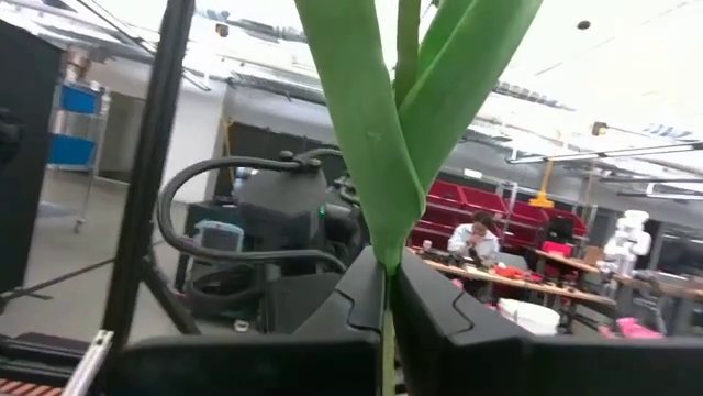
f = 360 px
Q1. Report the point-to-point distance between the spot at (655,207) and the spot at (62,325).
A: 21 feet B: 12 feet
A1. A: 21 feet

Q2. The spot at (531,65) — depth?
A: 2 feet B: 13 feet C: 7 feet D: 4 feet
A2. B: 13 feet

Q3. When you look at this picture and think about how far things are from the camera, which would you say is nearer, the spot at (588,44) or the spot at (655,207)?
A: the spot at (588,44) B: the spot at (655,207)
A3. A: the spot at (588,44)

